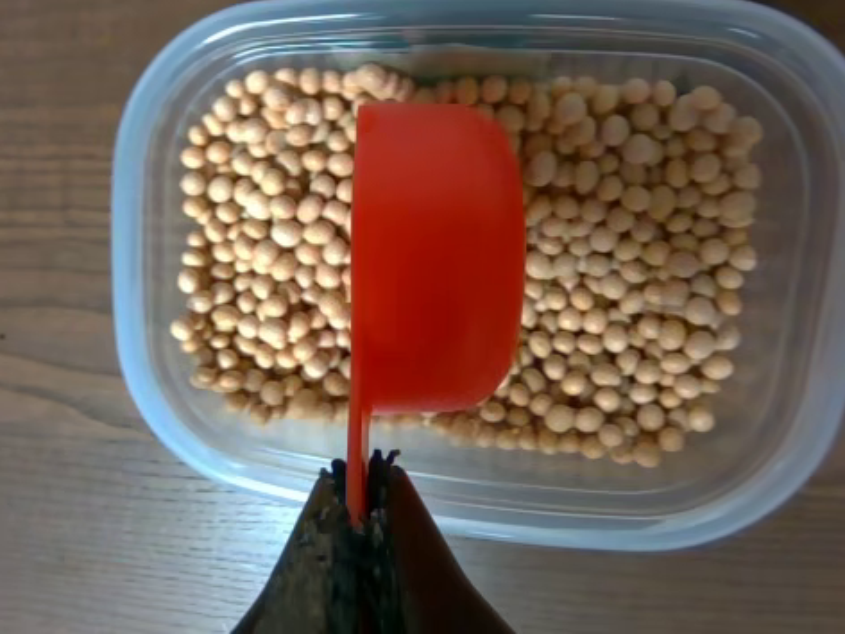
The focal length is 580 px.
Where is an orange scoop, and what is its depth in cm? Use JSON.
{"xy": [435, 212], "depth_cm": 9.1}
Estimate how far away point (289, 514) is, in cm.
22.6
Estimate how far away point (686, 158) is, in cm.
13.3
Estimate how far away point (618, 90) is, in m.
0.132
